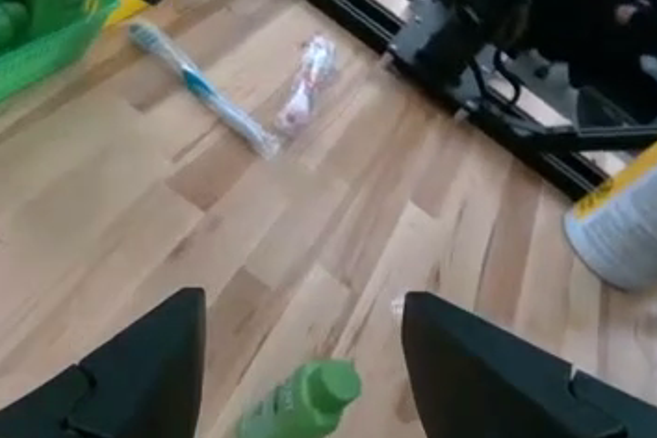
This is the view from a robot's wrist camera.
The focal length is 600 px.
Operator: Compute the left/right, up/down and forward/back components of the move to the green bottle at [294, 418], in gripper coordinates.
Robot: Right by 11 mm / down by 141 mm / forward by 152 mm
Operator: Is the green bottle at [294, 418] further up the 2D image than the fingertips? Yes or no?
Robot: No
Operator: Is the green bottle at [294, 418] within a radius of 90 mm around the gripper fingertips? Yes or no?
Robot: No
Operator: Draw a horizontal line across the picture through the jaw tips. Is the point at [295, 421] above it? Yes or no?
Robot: No
